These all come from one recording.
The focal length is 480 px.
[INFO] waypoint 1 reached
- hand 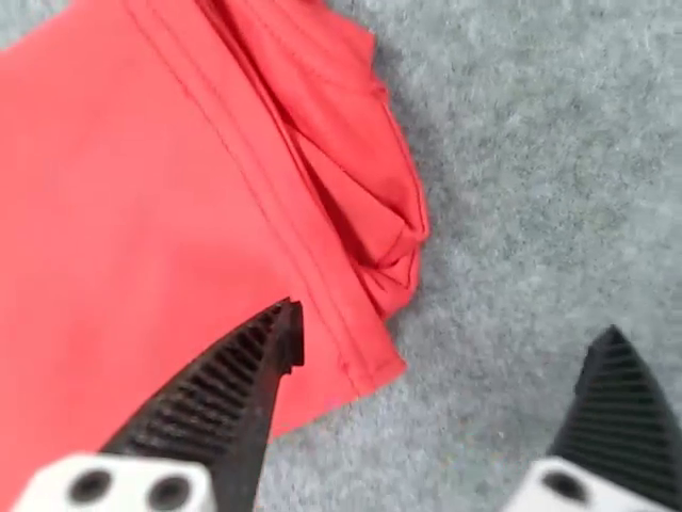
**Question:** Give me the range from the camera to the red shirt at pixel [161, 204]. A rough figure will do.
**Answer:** ~17 cm

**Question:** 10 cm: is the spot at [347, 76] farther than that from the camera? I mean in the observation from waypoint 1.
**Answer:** yes

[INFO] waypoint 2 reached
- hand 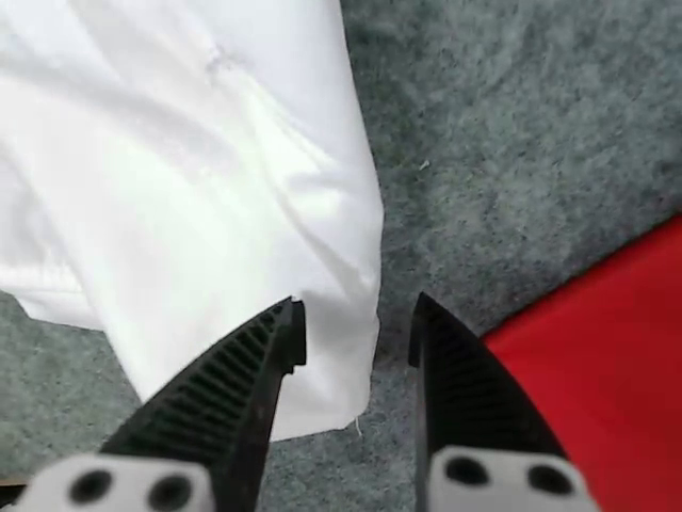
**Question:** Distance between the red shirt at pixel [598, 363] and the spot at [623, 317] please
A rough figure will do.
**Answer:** ~2 cm

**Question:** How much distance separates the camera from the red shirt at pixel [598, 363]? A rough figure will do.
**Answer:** ~16 cm

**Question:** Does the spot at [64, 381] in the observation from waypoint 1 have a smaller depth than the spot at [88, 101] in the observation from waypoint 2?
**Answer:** no

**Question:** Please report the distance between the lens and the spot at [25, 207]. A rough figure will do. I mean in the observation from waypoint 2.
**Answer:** ~15 cm

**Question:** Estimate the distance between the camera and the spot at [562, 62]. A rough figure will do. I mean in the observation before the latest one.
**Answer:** ~16 cm

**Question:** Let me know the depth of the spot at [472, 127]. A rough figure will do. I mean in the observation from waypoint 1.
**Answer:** ~16 cm

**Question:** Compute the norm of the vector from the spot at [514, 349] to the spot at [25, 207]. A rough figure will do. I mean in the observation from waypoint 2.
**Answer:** ~16 cm

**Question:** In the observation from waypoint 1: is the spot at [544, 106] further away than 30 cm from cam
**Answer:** no

